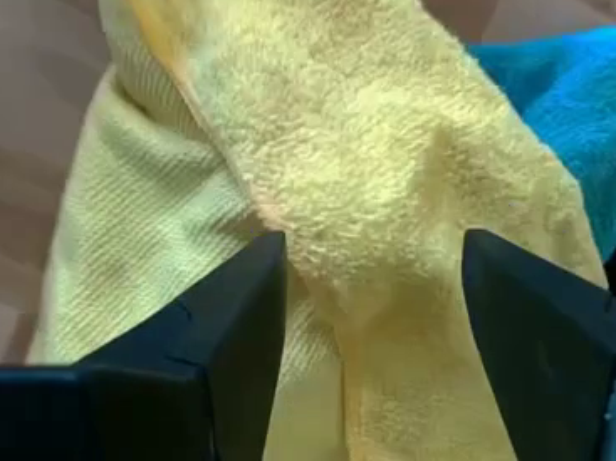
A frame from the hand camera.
Which side, right or left, should the arm veer to deliberately nudge the teal towel seen at (586, 82)? Answer: right
Would taping a card over the left half of the image leave the teal towel seen at (586, 82) mostly uncovered? Answer: yes
